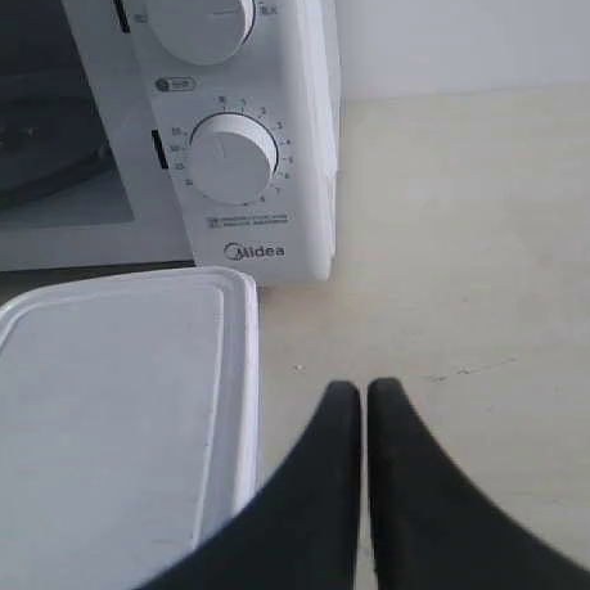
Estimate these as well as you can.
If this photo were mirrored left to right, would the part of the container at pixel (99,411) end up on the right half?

yes

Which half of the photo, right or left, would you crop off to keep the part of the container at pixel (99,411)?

right

